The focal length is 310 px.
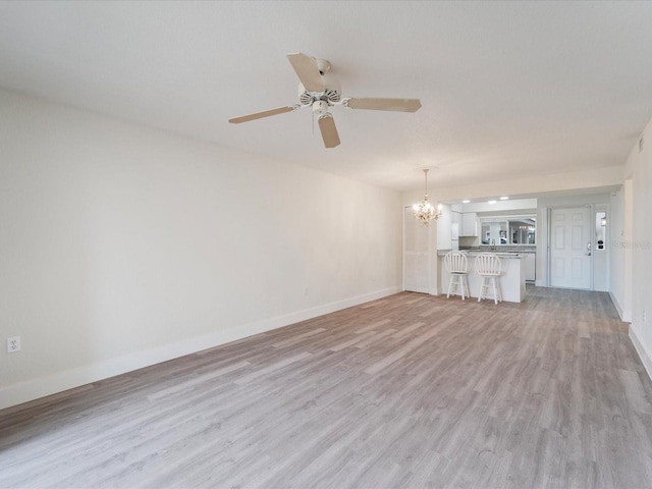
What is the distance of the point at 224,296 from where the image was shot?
3.81m

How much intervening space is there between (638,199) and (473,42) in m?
3.34

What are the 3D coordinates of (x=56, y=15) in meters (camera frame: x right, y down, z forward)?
(-1.42, -1.21, 1.62)

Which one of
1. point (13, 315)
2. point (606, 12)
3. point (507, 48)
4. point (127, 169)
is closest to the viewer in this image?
point (606, 12)

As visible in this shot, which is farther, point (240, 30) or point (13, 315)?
point (13, 315)

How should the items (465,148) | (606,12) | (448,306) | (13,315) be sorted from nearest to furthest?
(606,12) < (13,315) < (465,148) < (448,306)

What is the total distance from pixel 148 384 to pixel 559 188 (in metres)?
6.49

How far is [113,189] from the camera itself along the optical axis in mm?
2941

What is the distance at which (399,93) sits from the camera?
2.48 meters

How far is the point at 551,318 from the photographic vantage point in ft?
16.0

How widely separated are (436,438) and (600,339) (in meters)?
3.33

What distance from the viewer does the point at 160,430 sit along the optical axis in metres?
2.07

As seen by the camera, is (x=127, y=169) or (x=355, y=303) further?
(x=355, y=303)

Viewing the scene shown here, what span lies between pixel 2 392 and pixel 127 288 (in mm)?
1101

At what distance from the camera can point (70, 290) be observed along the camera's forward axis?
2.69 meters

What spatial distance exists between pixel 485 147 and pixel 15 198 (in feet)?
15.5

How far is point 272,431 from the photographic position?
80.5 inches

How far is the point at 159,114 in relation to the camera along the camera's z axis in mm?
2879

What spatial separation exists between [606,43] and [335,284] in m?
4.39

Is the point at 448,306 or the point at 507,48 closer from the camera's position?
the point at 507,48

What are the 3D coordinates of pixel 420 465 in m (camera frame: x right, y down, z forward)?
(0.53, 1.24, 1.73)

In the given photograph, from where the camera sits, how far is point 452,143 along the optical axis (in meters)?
3.69

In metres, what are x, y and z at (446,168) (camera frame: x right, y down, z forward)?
(1.93, -1.21, 4.91)
